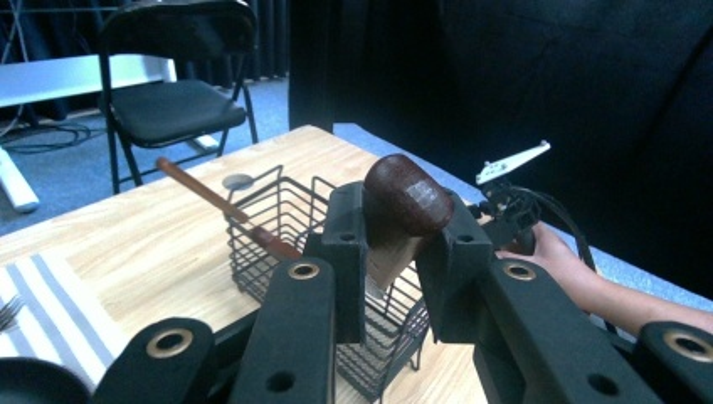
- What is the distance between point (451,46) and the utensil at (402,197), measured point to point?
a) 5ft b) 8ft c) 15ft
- a
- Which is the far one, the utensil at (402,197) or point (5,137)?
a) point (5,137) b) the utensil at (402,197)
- a
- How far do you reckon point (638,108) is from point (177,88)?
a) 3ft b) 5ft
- b
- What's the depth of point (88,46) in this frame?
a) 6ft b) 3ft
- a
